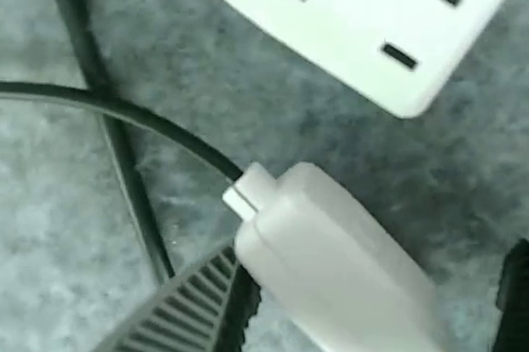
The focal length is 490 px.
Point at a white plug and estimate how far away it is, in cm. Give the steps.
Location: (346, 283)
Opposite edges: (293, 320), (386, 232)
Size in the image = sqrt((386 - 293)**2 + (320 - 232)**2) = 128 px
Physical size ~ 2.6 cm
Distance = focal length * physical size / size in the image = 490 * 2.6 / 128 = 10.0 cm
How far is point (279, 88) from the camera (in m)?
0.108
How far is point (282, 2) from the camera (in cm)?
8.2
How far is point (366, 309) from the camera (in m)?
0.093
